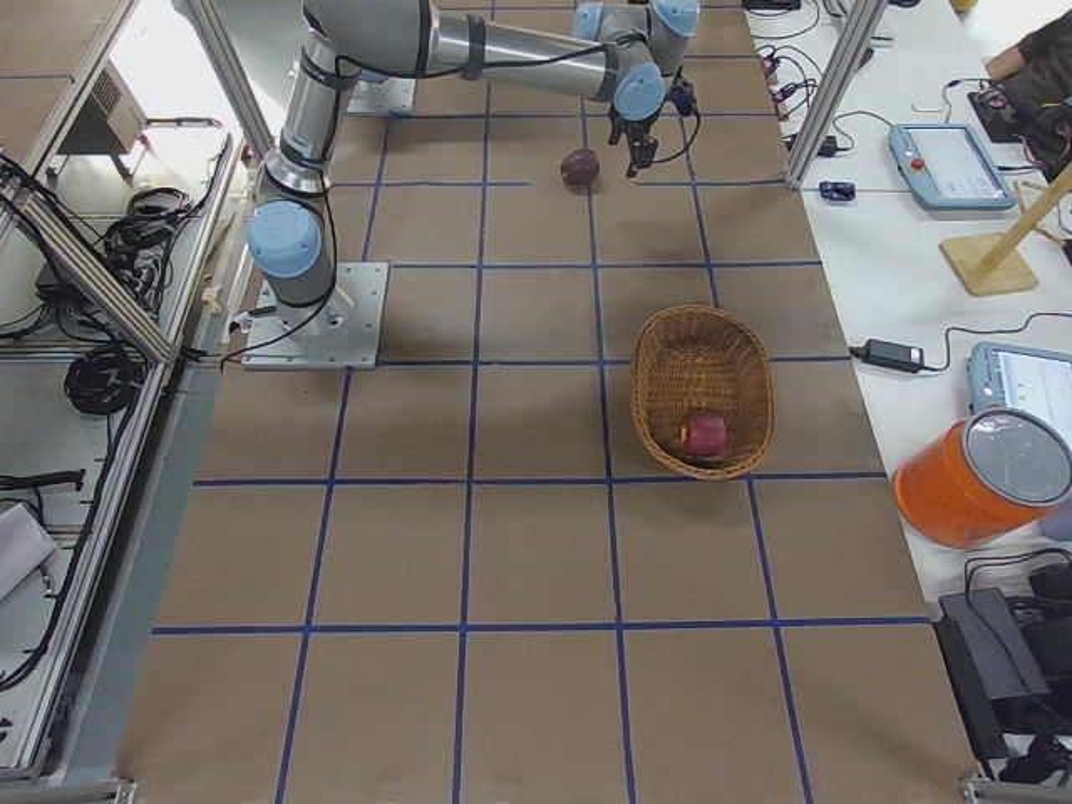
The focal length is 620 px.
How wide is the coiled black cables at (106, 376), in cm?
22.2
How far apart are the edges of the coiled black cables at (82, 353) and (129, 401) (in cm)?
23.9
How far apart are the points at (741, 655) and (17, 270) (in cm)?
257.9
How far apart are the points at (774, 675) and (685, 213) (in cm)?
93.4
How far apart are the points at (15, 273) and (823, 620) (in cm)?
265.0
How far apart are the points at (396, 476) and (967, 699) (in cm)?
92.8
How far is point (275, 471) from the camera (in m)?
1.069
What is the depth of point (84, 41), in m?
1.656
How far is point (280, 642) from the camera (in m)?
0.935
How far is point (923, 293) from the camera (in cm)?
135.2
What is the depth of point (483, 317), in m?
1.232
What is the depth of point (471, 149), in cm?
147.5
